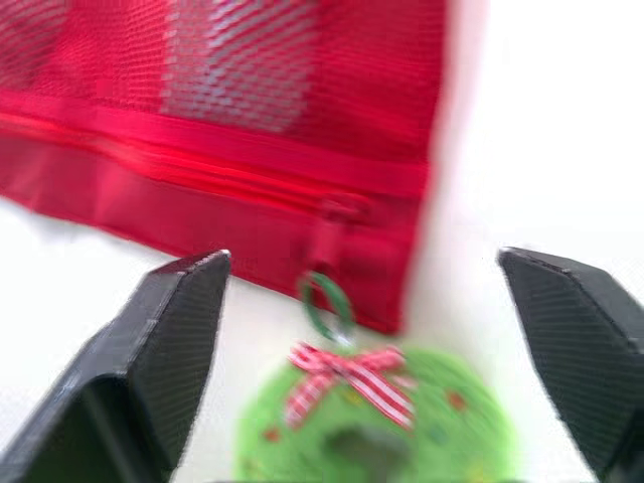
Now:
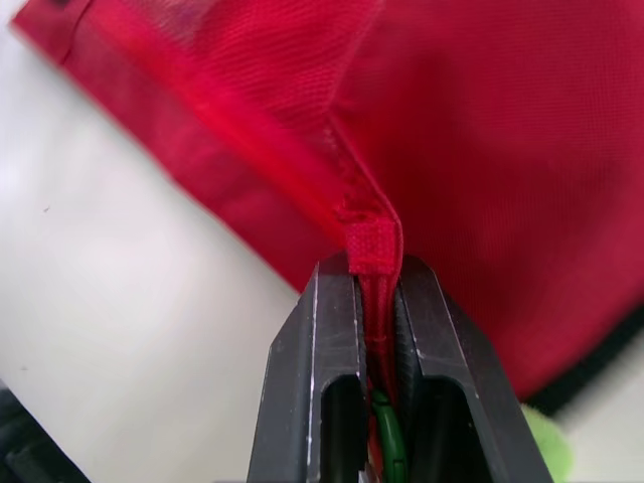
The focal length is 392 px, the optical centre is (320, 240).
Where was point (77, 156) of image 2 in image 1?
out of view
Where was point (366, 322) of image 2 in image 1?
on the gripper
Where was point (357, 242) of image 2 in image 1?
moved
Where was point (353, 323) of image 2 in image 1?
on the gripper
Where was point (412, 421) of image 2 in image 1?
on the gripper
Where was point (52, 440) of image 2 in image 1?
out of view
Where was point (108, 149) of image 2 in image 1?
out of view
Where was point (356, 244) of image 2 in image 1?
moved
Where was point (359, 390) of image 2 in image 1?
on the gripper
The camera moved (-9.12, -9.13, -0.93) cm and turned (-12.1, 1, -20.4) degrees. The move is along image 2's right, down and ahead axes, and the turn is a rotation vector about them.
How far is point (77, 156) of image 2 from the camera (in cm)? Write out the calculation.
Same point in image 1: out of view, so can't triangulate
Estimated depth ≈ 19.9 cm
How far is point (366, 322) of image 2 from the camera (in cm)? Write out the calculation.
Same point in image 1: it moves with the camera, so can't triangulate
Estimated depth ≈ 6.7 cm
